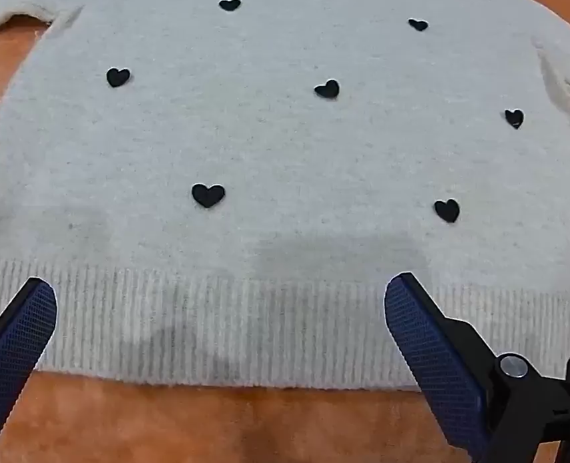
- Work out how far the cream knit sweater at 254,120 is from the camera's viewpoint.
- About 285 mm.
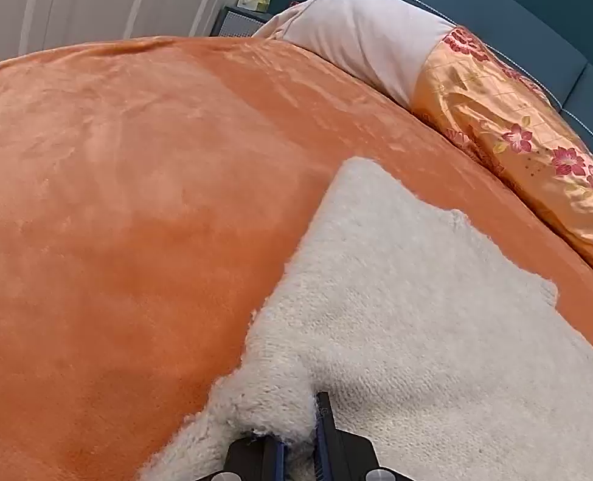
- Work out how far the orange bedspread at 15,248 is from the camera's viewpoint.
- About 104 mm.
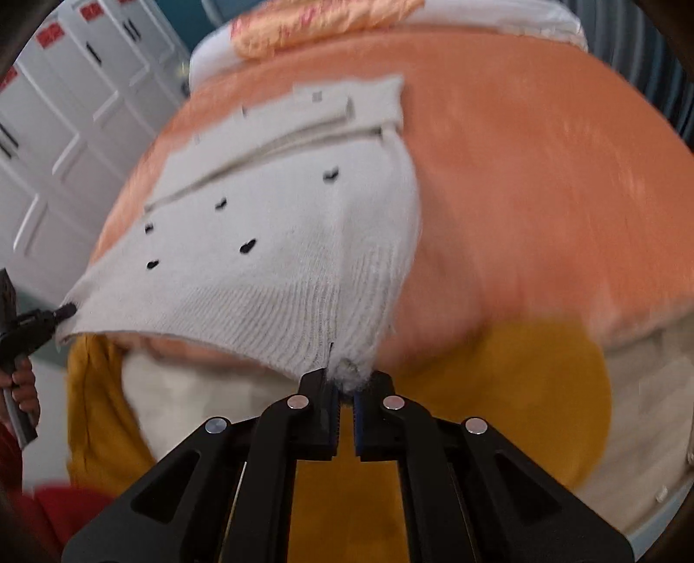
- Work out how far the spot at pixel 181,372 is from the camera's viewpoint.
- About 250 mm.
